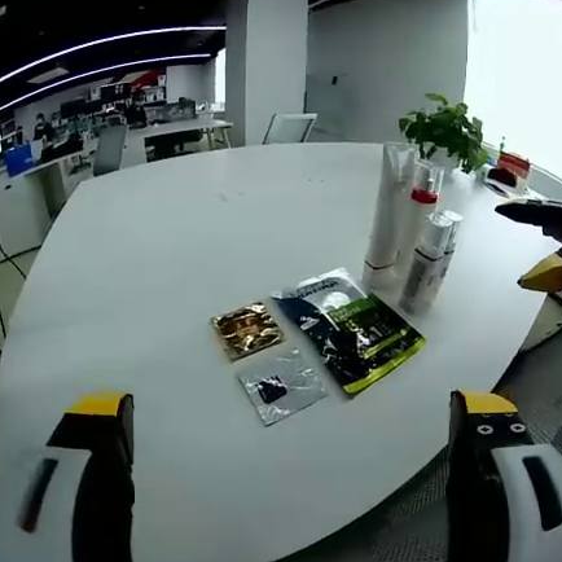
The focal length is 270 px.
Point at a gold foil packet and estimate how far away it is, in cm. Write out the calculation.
Location: (246, 330)
Endpoints: (222, 339), (273, 320)
Size in the image = √((273 − 222)² + (339 − 320)²) = 54 px
Physical size ≈ 6.0 cm
Distance = focal length × physical size / size in the image = 270 × 6.0 / 54 = 30.0 cm
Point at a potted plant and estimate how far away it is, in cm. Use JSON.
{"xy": [444, 130], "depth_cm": 80.3}
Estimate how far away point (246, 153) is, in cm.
100.2
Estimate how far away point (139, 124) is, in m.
2.98
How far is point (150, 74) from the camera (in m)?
4.03
